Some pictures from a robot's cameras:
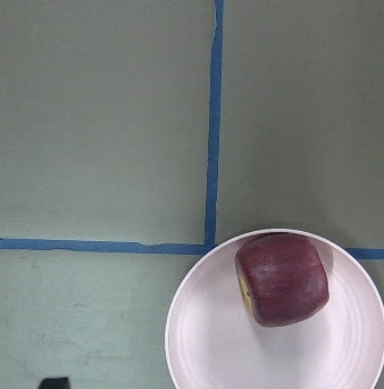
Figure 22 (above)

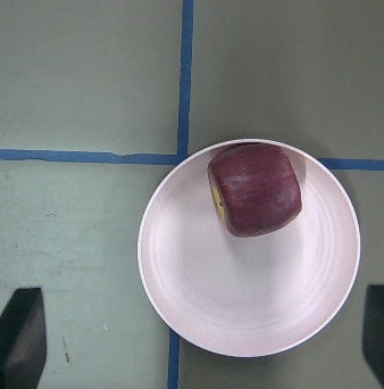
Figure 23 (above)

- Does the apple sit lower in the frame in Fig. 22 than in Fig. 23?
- Yes.
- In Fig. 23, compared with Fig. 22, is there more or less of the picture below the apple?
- More.
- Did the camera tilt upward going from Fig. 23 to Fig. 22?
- Yes.
